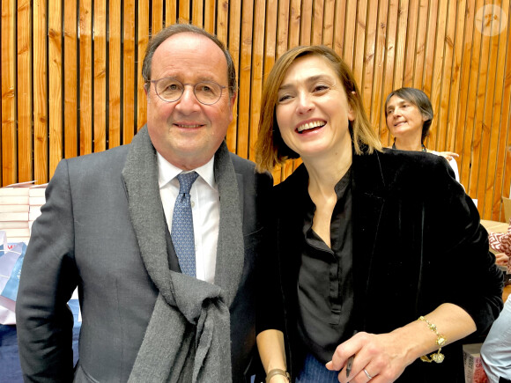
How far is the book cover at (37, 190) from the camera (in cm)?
274.2
